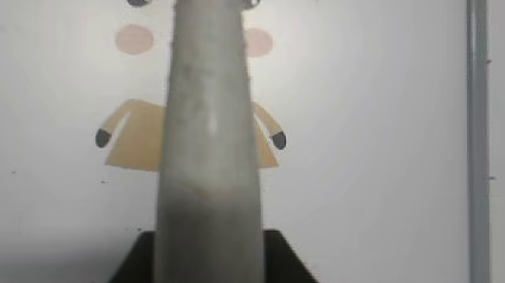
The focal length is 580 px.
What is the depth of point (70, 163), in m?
0.205
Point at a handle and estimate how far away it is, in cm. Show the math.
Position in the image: (210, 137)
Edges: (159, 194), (260, 194)
Size in the image = 260 - 159 = 101 px
Actual size: about 1.6 cm
Depth = focal length * actual size / size in the image = 580 * 1.6 / 101 = 9.2 cm
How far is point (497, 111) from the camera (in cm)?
21.8
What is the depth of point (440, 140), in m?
0.216
